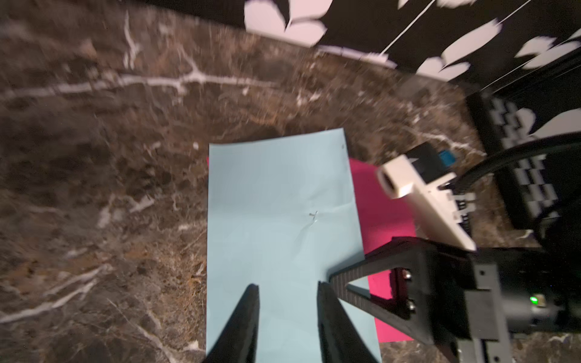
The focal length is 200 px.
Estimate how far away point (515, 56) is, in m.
0.47
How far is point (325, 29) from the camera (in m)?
0.34
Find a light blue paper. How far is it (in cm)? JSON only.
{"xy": [283, 222], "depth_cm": 21.3}
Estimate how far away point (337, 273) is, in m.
0.18
